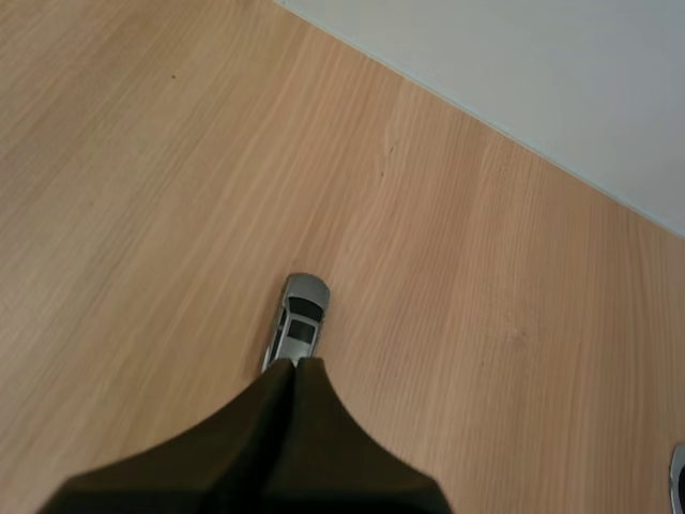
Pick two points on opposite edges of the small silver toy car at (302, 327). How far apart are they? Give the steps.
Actual span ≈ 2.4 cm
Endpoints: (276, 319), (319, 332)
Apparent span = √((319 − 276)² + (332 − 319)²) = 45 px
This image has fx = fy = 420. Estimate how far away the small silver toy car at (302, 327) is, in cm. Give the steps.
Depth = focal length × actual span / apparent span = 420 × 2.4 / 45 = 22.4 cm
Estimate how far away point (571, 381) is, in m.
0.295
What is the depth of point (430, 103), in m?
0.333
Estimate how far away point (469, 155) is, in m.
0.330
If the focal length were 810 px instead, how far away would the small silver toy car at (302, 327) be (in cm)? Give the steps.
Depth = focal length × actual span / apparent span = 810 × 2.4 / 45 = 43.2 cm
